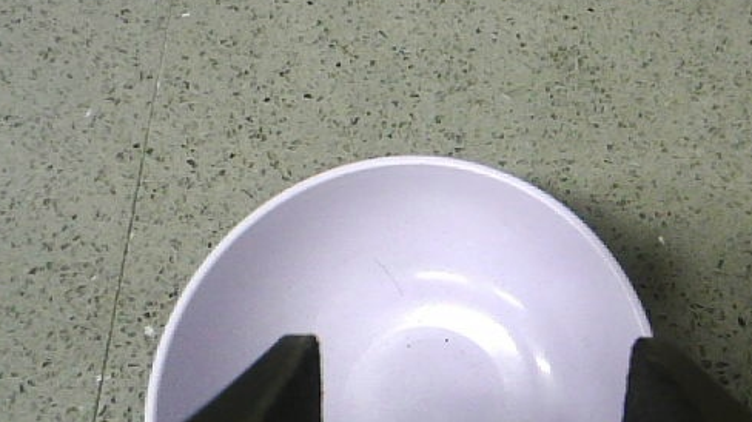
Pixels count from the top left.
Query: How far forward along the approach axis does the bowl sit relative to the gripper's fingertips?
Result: 11.2 cm
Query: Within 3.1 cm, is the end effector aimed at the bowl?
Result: no
